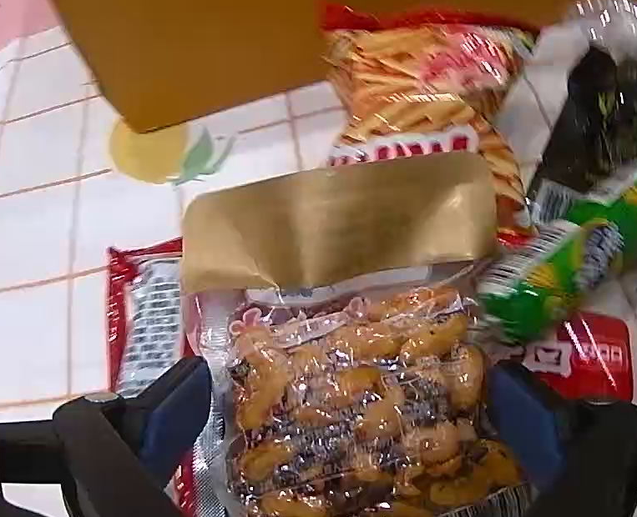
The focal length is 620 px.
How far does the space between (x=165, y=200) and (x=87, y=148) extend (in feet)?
0.180

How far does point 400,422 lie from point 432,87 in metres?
0.097

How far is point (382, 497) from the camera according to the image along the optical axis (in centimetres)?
13.5

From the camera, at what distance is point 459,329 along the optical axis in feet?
0.486

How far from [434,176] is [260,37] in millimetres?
100

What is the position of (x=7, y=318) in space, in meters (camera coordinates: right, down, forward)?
(-0.123, 0.025, 0.224)

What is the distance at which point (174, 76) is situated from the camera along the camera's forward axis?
0.234 metres

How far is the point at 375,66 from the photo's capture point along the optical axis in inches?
7.31

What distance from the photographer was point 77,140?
0.265 meters

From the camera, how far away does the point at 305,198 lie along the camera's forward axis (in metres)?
0.172

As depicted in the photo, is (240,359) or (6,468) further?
(240,359)

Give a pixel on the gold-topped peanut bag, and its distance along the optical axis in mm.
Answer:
[355, 381], 147 mm

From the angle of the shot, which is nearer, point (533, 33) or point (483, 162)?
point (483, 162)

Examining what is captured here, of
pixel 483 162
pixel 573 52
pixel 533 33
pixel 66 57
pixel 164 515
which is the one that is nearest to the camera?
pixel 164 515

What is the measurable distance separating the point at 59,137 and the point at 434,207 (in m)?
0.187

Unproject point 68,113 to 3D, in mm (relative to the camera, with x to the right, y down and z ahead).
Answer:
(-120, -67, 275)

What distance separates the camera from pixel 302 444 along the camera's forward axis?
0.143 metres

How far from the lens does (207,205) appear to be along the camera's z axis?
18.2 centimetres
